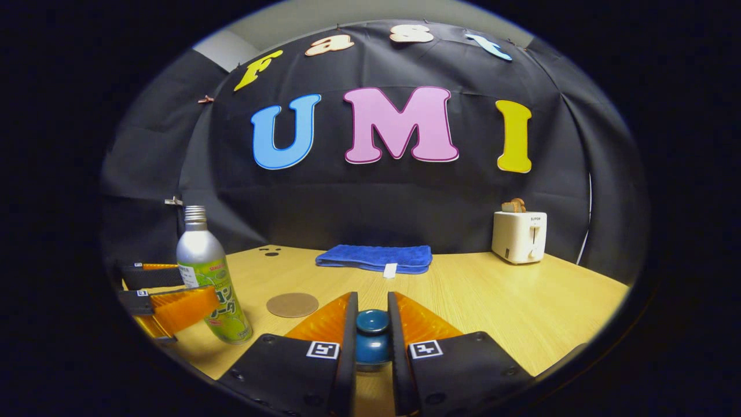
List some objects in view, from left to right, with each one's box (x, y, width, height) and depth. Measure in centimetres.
1. blue letter U: [251, 94, 70, 76], 61.6 cm
2. brown round coaster: [266, 293, 53, 25], 28.0 cm
3. blue towel: [316, 244, 116, 30], 52.0 cm
4. pink letter M: [344, 86, 115, 78], 51.3 cm
5. white toaster: [491, 211, 56, 53], 40.5 cm
6. yellow letter I: [496, 100, 35, 73], 48.8 cm

